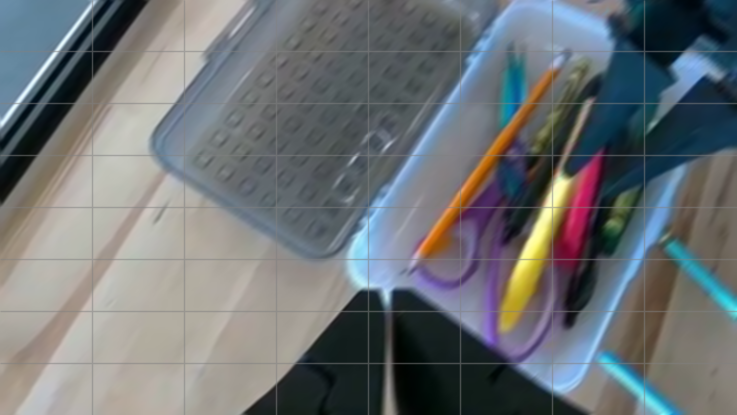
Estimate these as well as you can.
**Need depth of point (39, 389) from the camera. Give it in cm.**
32.4

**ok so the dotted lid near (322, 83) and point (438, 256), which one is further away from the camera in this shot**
dotted lid near (322, 83)

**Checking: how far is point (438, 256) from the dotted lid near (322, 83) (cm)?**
14.9

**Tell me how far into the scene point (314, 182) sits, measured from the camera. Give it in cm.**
36.4

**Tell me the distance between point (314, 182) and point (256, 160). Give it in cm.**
4.4

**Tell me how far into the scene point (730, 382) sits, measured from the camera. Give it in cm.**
30.2

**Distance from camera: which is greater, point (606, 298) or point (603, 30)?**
point (603, 30)

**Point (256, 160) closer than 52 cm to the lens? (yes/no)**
Yes

